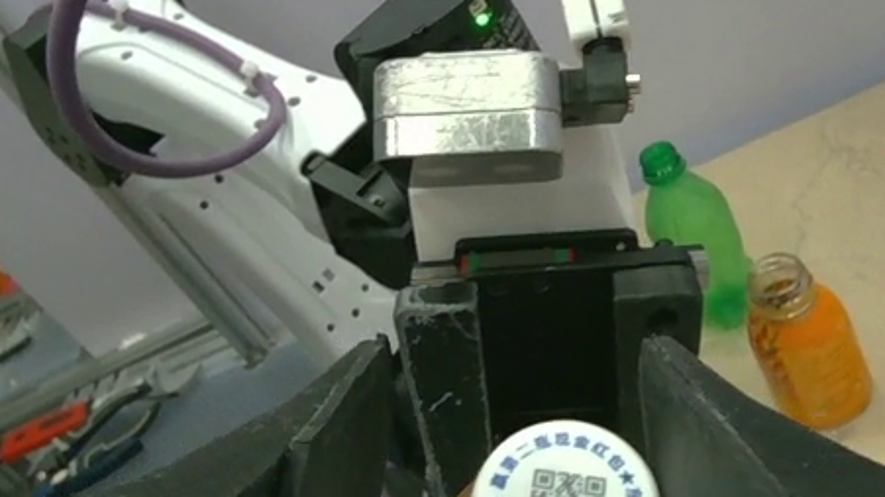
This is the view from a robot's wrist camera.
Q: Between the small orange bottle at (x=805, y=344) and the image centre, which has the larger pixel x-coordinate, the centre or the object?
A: the object
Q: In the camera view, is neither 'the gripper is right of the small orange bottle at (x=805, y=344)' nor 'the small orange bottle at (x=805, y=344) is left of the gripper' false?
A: no
